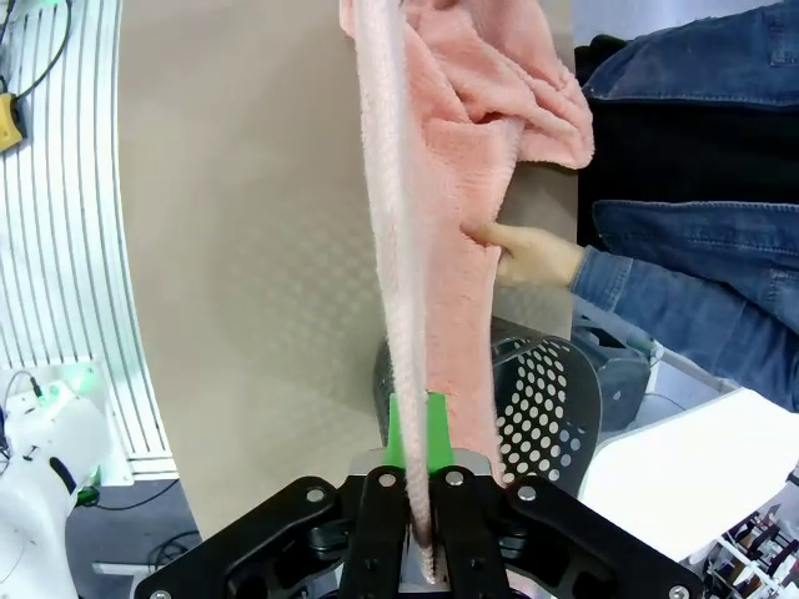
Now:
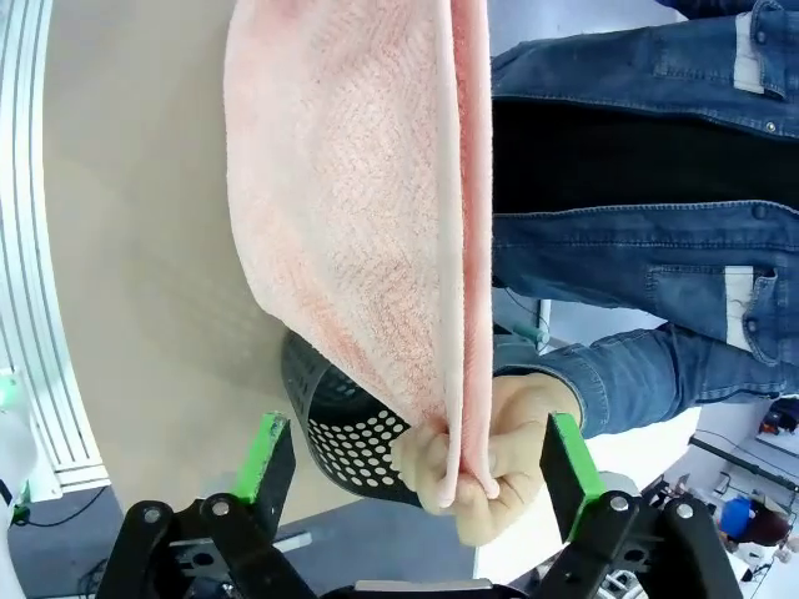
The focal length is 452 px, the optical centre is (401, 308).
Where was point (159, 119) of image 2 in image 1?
[245, 106]
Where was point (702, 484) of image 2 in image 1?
[789, 517]
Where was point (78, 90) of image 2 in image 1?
[155, 75]
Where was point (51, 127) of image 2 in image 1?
[127, 115]
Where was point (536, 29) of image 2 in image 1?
[657, 21]
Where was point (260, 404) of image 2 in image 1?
[348, 418]
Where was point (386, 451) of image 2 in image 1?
hidden
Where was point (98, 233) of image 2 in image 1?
[177, 228]
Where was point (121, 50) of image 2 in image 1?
[202, 32]
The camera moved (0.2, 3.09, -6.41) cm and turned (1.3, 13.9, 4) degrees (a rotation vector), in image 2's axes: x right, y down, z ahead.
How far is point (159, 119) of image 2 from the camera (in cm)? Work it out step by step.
Same point in image 1: (245, 106)
Lens distortion: too large to triangulate
Estimated depth ≈ 47.0 cm
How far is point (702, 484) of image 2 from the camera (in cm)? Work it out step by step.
Same point in image 1: (789, 517)
Lens distortion: too large to triangulate
Estimated depth ≈ 362.5 cm
